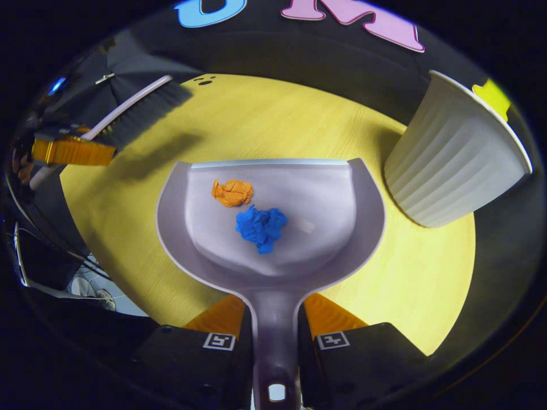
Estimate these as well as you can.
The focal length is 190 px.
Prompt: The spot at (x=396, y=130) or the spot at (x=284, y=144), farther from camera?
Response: The spot at (x=396, y=130).

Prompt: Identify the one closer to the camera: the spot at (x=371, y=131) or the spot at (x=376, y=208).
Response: The spot at (x=376, y=208).

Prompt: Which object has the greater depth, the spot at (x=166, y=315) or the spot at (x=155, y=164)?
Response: The spot at (x=155, y=164).

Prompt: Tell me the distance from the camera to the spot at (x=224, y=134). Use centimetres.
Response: Roughly 25.1 centimetres.

